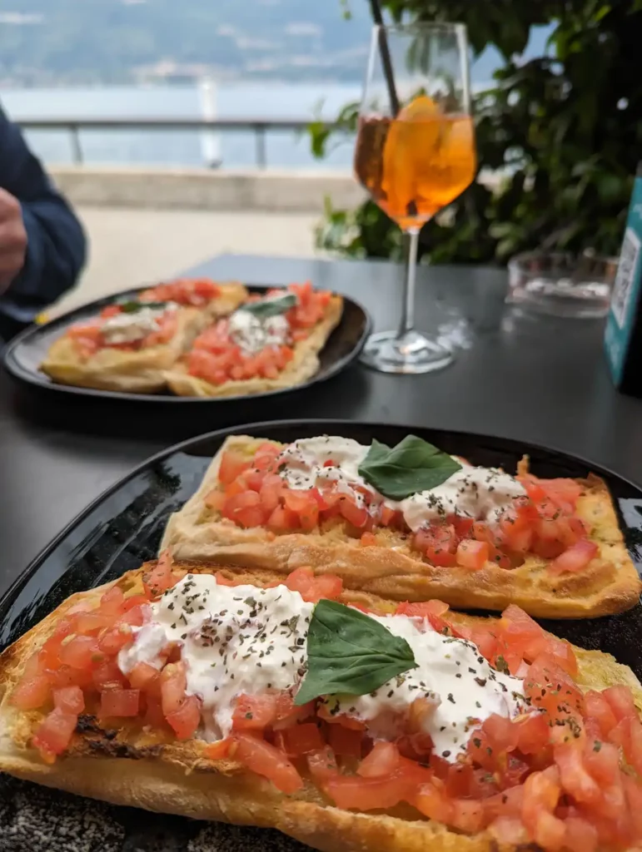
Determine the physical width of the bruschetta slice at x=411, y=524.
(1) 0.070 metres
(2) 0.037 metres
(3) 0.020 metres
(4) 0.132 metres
(1) 0.070 metres
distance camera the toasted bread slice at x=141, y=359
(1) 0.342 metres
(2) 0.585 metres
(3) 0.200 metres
(2) 0.585 metres
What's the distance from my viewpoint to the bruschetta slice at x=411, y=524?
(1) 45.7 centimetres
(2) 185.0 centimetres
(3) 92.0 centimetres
(1) 45.7 centimetres
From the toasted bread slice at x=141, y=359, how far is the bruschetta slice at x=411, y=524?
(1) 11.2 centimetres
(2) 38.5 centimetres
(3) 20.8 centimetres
(3) 20.8 centimetres
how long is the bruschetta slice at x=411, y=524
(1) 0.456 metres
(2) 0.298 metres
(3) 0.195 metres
(3) 0.195 metres
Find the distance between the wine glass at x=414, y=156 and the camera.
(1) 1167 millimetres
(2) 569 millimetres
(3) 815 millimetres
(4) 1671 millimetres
(2) 569 millimetres
